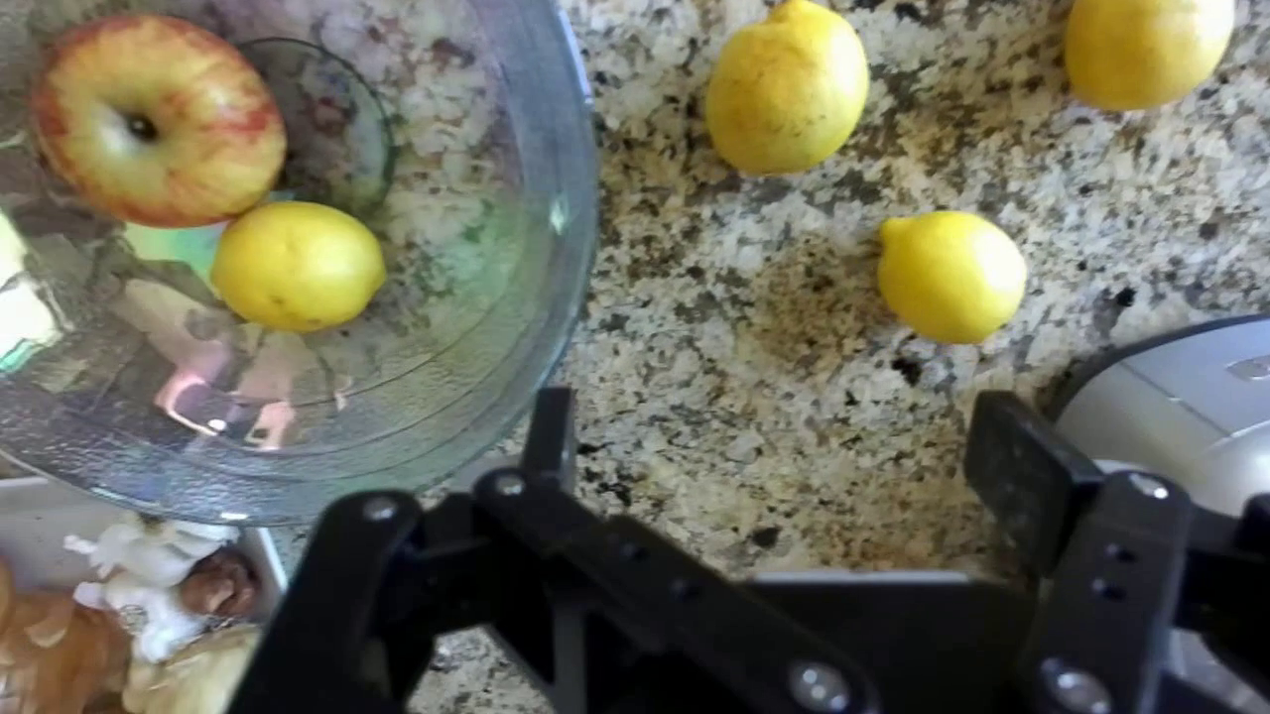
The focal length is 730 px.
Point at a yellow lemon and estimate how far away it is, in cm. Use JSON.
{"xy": [298, 266], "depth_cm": 30.1}
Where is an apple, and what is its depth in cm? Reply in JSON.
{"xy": [156, 120], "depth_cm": 26.9}
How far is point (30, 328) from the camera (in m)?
0.336
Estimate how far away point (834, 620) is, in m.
0.090
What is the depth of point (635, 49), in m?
0.328
